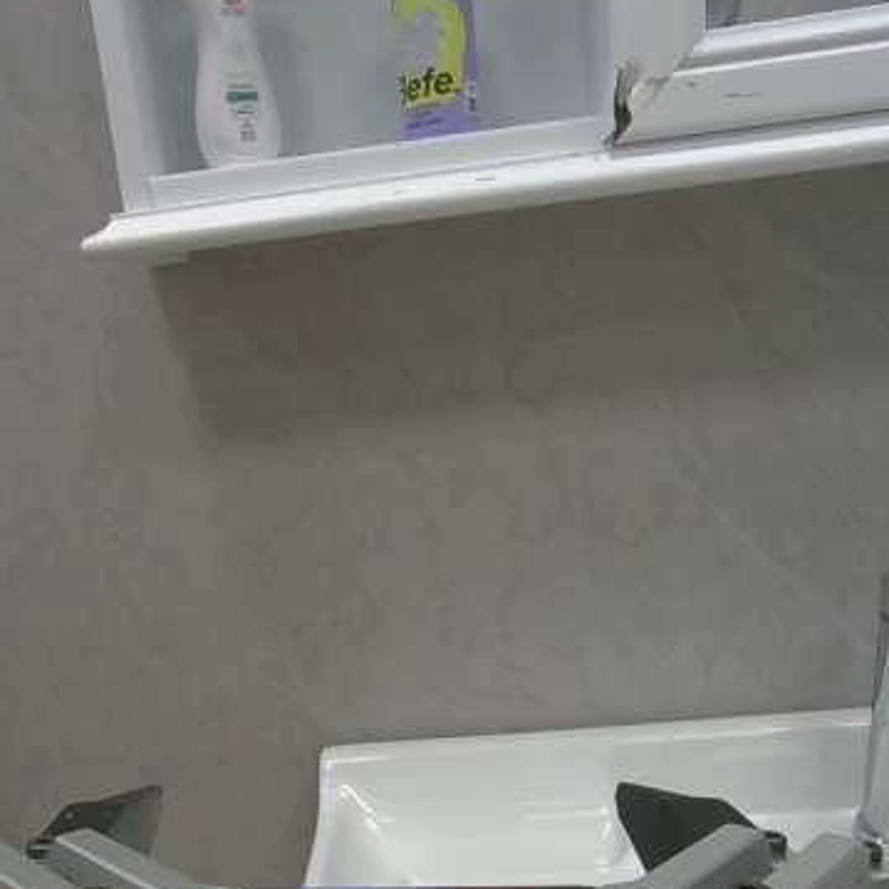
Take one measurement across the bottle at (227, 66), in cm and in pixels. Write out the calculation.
Actual size ≈ 3.9 cm
Edges: (198, 70), (264, 63)
Apparent size = √((264 - 198)² + (70 - 63)²) = 66 px
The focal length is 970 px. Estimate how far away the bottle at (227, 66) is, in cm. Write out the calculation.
Depth = focal length · actual size / apparent size = 970 · 3.9 / 66 = 57.3 cm
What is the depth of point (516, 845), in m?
0.68
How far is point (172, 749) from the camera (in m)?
0.76
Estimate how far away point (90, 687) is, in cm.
75.6
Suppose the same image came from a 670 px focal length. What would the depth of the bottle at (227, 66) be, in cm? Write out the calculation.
Depth = focal length · actual size / apparent size = 670 · 3.9 / 66 = 39.6 cm
